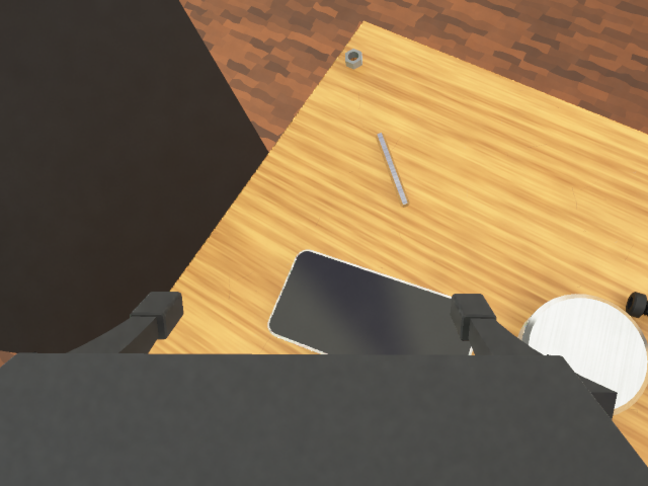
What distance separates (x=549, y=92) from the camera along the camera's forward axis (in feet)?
4.371

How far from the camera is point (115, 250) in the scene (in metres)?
0.881

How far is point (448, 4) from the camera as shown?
149.4 cm

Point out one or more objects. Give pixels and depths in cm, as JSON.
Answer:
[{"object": "can", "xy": [593, 343], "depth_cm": 33.1}, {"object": "nut", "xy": [353, 55], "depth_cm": 48.7}, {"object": "phone", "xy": [360, 312], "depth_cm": 39.7}]

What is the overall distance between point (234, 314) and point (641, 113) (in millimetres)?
1302

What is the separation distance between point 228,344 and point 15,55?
436 mm

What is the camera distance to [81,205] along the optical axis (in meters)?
0.770

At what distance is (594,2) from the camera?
4.590 feet

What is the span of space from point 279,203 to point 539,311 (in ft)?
0.777

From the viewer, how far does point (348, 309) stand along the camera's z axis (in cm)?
40.0

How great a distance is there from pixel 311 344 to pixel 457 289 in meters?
0.126

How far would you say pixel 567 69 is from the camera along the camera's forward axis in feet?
4.413

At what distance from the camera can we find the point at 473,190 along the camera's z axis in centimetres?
42.1

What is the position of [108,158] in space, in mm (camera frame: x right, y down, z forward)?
(-323, -127, 770)

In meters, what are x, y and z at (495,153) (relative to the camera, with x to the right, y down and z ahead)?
(0.151, -0.079, 0.429)
